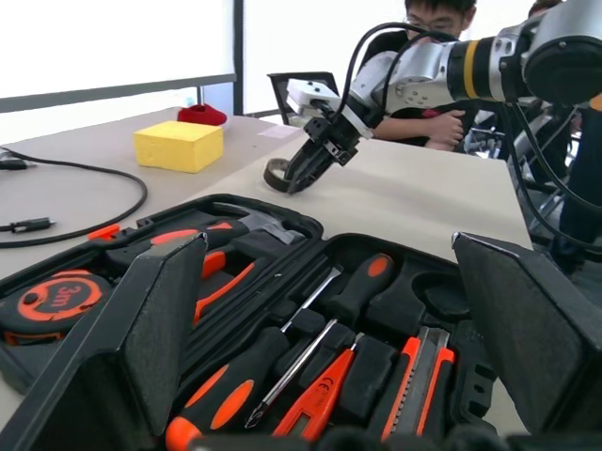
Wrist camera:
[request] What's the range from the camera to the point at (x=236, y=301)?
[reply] 24.0cm
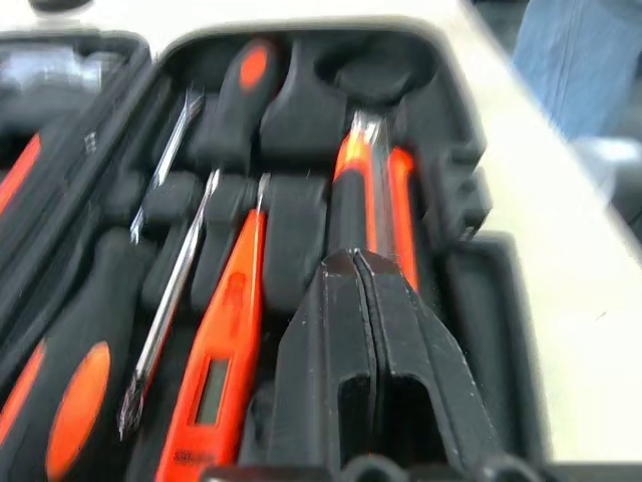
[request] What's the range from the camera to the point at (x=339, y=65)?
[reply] 19.8cm
